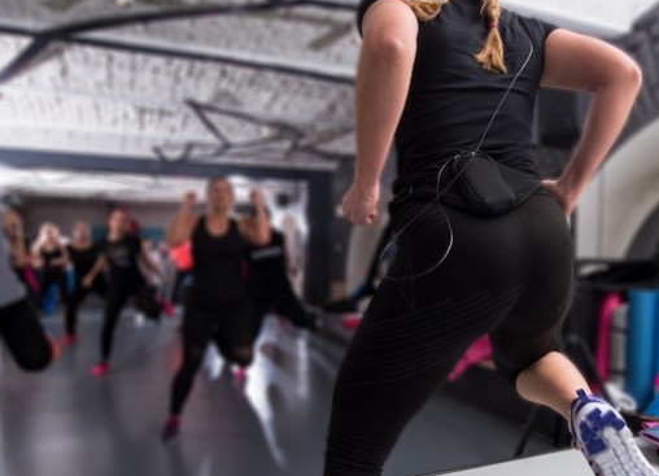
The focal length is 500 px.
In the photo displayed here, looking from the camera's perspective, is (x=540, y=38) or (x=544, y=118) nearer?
(x=540, y=38)

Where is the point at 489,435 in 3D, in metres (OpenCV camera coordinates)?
(0.83, 1.01, 2.51)

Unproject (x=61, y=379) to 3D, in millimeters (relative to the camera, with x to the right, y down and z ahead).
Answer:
(-1976, 1060, 4169)

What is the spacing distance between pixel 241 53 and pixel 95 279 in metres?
2.79

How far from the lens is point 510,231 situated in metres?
0.60

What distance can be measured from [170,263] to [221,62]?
2959mm

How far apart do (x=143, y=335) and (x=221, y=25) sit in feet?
12.9

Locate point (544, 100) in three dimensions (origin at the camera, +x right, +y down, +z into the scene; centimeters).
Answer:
(124, -80, 274)

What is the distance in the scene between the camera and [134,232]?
451 centimetres

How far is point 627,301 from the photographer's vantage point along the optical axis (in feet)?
9.36

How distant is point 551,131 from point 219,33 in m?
2.41

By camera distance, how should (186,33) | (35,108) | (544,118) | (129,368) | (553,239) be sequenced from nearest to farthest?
(553,239)
(544,118)
(186,33)
(129,368)
(35,108)

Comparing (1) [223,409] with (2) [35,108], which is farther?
(2) [35,108]

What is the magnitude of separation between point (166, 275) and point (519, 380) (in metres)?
5.65

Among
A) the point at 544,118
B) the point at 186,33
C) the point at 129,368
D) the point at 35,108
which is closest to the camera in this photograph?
the point at 544,118

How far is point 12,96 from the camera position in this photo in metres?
5.13

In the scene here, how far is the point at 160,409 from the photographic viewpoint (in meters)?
3.35

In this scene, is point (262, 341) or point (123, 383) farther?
point (262, 341)

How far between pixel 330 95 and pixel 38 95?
2.69m

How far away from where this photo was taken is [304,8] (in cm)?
325

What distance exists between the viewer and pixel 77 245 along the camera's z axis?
18.4 feet

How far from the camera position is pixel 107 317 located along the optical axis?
4.40m

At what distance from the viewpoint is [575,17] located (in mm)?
3023
